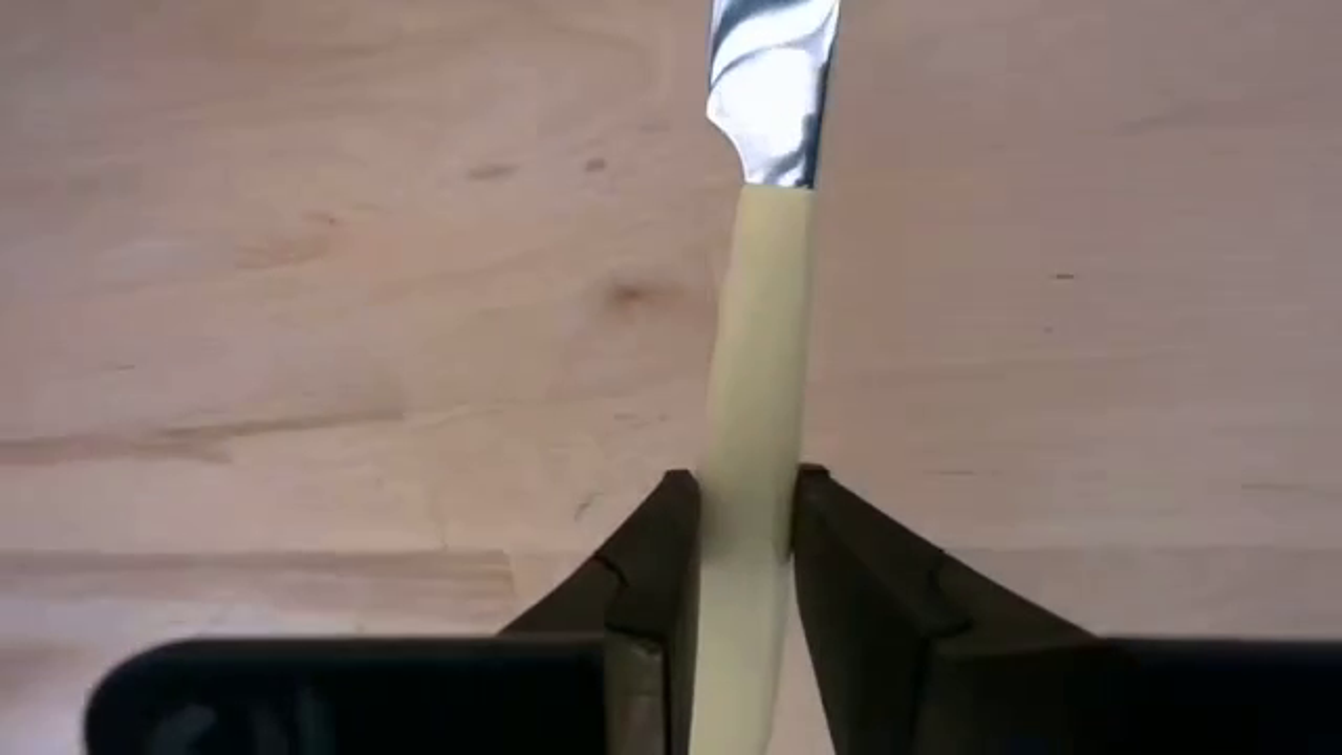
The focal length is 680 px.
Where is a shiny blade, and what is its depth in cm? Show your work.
Location: (774, 87)
Endpoints: (709, 82), (824, 95)
Span in the image = √((824 - 709)² + (95 - 82)²) = 116 px
Physical span ≈ 1.7 cm
Distance from the camera = focal length × physical span / span in the image = 680 × 1.7 / 116 = 10.0 cm
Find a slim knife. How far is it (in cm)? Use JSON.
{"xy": [755, 315], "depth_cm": 9.9}
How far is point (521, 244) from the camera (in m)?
0.166
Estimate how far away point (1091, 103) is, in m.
0.125
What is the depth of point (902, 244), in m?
0.142
